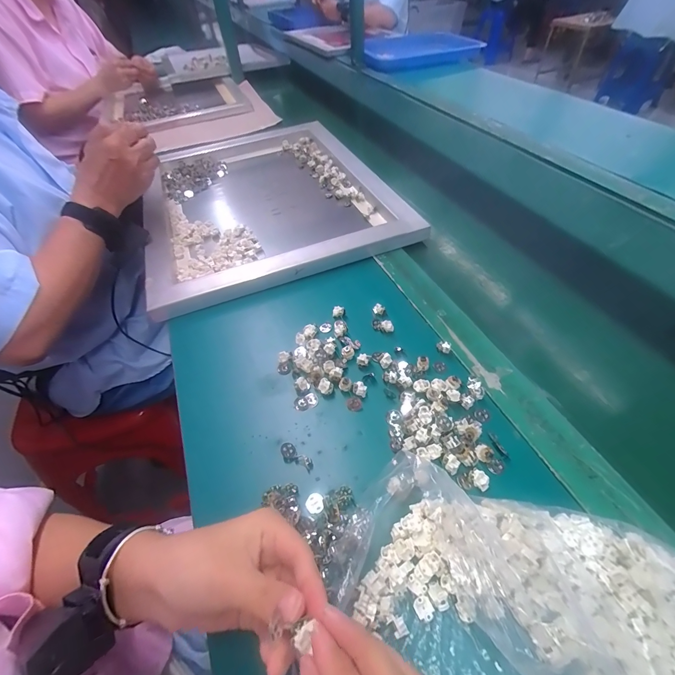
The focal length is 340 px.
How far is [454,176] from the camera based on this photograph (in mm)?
663

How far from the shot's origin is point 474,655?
228mm

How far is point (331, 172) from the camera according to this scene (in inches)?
26.54

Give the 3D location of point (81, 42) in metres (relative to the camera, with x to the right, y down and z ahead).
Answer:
(-0.894, -1.030, 1.181)

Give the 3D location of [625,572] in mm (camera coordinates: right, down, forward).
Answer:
(205, 167, 241)

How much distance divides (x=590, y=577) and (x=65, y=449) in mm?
818

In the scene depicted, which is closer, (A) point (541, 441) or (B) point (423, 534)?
(B) point (423, 534)

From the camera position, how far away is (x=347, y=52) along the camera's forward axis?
1.353m

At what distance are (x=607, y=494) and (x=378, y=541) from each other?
0.197 m

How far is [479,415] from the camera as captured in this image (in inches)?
13.41

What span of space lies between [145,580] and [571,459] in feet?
1.133

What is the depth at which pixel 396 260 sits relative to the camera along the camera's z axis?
0.508 metres

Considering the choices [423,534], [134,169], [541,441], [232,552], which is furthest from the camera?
[134,169]

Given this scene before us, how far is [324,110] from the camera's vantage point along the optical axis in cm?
122.5

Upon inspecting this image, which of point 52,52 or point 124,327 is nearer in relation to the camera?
point 124,327

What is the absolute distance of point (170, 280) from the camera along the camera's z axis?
475 mm

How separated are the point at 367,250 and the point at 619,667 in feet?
1.526

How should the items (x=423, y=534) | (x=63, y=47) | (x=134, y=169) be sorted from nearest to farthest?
(x=423, y=534) < (x=134, y=169) < (x=63, y=47)

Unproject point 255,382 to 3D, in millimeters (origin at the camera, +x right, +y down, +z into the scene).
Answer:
(-93, 51, 386)

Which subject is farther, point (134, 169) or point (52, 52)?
point (52, 52)

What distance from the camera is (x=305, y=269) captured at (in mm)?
486

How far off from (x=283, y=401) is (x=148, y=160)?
40.8cm

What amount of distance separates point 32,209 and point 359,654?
0.580 m
